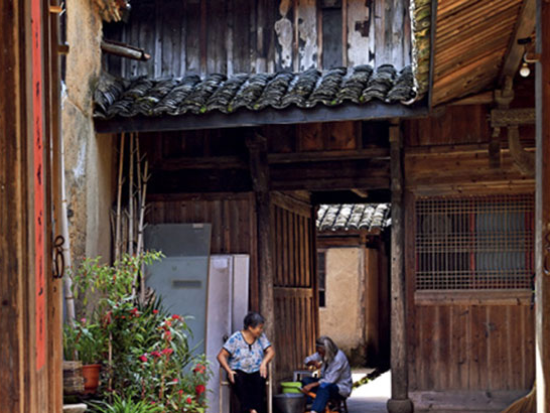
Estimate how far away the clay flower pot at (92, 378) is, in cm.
680.9
